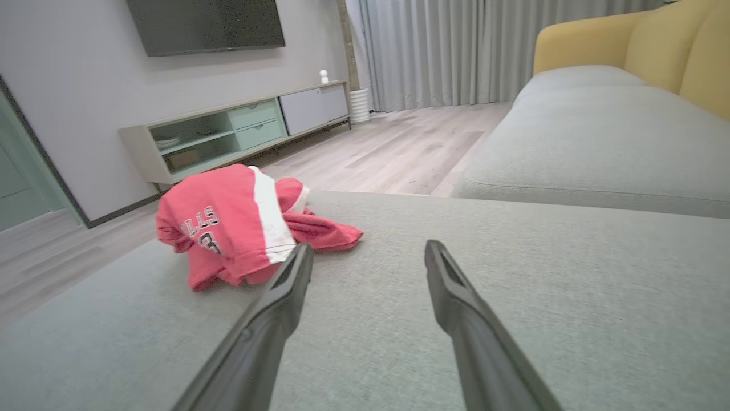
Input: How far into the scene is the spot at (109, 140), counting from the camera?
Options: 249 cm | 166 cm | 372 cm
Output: 166 cm
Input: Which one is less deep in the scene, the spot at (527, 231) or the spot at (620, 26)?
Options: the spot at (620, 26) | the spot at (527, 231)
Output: the spot at (527, 231)
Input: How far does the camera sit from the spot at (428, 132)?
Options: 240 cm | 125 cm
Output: 240 cm
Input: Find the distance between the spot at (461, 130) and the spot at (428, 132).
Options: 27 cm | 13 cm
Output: 27 cm
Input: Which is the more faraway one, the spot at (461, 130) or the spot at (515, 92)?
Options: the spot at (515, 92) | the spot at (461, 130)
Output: the spot at (515, 92)
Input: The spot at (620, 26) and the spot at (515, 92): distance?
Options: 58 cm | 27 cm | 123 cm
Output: 123 cm
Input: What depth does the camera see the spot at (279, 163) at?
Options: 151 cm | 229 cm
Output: 229 cm
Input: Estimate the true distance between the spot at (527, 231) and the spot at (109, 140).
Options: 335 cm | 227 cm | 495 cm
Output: 227 cm
